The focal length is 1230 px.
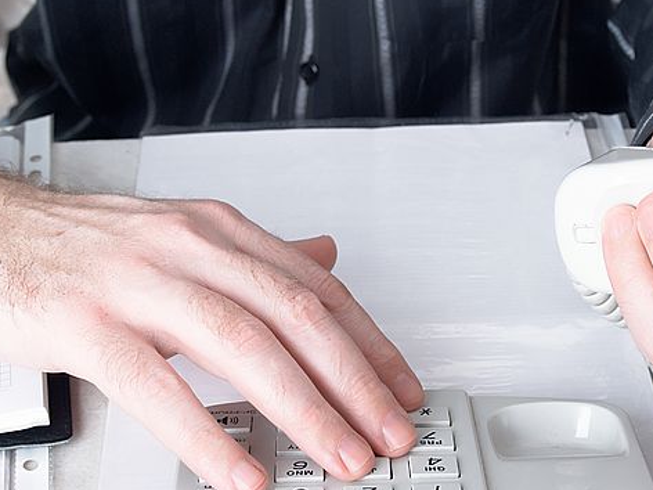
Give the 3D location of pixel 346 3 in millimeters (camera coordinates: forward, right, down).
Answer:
(904, 15, -175)

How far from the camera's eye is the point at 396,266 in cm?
69

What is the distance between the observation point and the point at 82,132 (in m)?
0.98

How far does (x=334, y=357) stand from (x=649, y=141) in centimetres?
24

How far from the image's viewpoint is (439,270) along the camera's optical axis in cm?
69

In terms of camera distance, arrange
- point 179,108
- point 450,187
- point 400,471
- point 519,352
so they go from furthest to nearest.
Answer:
point 179,108, point 450,187, point 519,352, point 400,471

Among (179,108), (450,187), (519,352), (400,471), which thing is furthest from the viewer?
(179,108)

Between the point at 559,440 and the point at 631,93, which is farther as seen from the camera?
the point at 631,93

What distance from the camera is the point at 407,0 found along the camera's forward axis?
901mm

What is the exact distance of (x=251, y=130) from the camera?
82 cm

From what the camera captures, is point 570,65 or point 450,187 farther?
point 570,65

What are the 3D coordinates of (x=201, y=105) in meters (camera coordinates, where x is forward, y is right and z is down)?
(0.97, -0.10, -0.11)

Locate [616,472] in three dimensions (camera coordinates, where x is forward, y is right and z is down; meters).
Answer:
(0.51, 0.12, 0.10)

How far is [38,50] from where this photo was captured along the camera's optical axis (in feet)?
3.17

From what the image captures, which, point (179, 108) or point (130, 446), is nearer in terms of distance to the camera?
point (130, 446)

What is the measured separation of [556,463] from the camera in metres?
0.52

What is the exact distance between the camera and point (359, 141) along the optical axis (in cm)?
81

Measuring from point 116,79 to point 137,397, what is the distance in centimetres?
47

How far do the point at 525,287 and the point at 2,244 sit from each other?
10.9 inches

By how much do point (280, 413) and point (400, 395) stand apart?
6cm

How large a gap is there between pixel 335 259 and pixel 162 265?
0.11 meters

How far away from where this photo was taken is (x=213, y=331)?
54 centimetres

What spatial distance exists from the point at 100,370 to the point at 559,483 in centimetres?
21
